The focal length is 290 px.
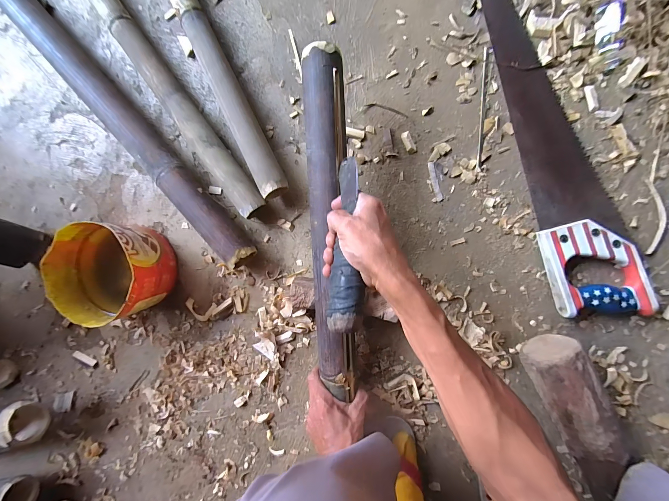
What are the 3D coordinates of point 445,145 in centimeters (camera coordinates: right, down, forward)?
(16.7, -15.8, 44.0)

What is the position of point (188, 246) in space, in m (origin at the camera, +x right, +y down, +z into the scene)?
(-0.251, -0.007, 0.503)

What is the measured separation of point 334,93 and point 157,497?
74.9 cm

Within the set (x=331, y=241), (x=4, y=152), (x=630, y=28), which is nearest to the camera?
(x=331, y=241)

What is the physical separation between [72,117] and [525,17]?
0.738m

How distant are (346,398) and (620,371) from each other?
0.388 m

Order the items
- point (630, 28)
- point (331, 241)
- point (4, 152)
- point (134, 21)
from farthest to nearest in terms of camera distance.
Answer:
point (4, 152), point (134, 21), point (630, 28), point (331, 241)

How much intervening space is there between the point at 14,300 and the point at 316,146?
67.4 centimetres

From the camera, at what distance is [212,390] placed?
512 millimetres

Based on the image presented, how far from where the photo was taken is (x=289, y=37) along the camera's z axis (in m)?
0.460

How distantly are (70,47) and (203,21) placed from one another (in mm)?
216

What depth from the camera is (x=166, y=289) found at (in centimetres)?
49.0

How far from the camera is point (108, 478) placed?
0.553 m

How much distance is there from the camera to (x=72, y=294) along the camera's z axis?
46.3cm

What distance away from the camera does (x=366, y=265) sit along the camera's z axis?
0.878 feet

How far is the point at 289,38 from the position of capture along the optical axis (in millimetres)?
461

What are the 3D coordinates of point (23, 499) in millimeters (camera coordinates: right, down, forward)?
(-542, 434, 511)

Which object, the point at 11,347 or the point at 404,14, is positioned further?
the point at 11,347

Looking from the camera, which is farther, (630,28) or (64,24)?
(64,24)

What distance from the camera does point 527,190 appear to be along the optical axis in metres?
0.419

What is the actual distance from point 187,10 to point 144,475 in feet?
2.586

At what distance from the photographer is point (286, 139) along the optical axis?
0.473 metres
